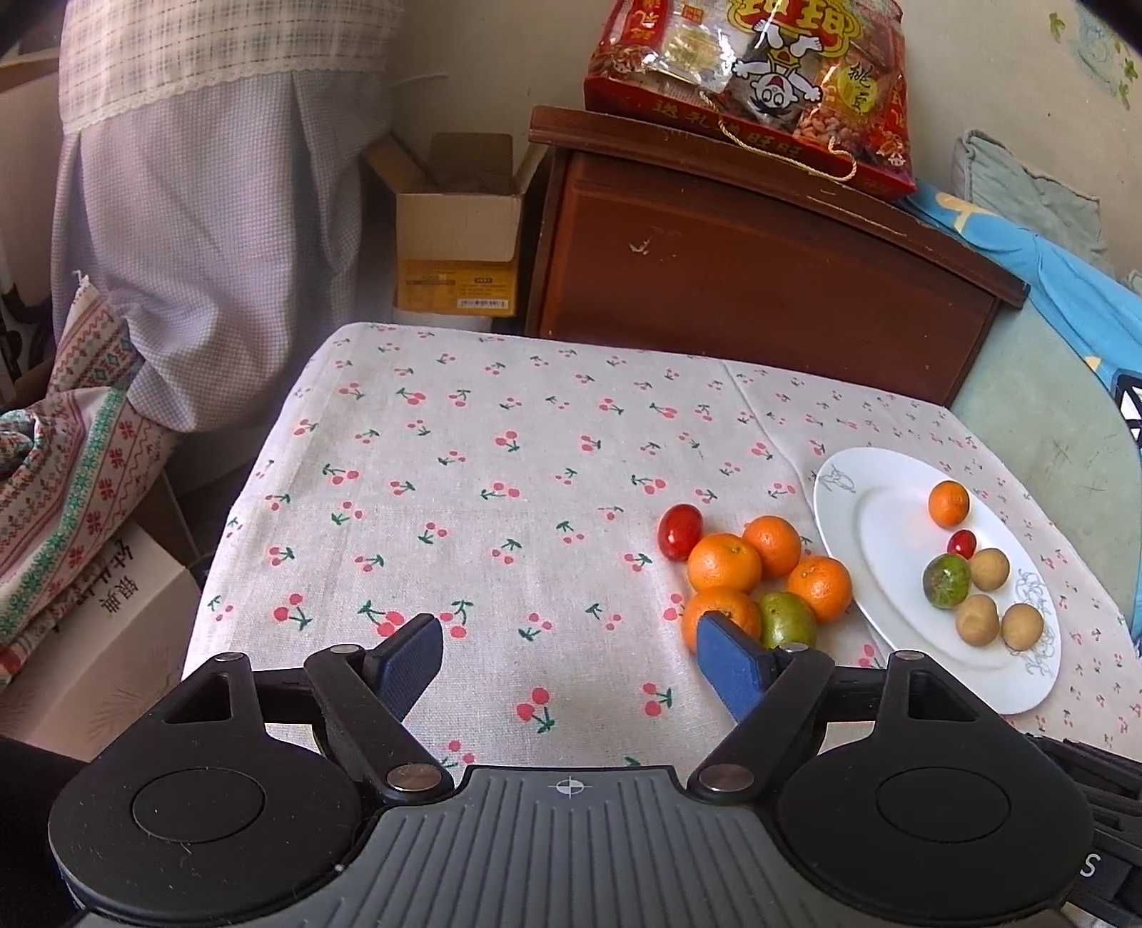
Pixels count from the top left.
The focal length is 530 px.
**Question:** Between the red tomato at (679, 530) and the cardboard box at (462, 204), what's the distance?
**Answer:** 392 millimeters

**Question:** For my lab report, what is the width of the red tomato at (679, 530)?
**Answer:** 20 millimeters

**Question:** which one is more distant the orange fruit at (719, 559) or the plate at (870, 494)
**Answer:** the plate

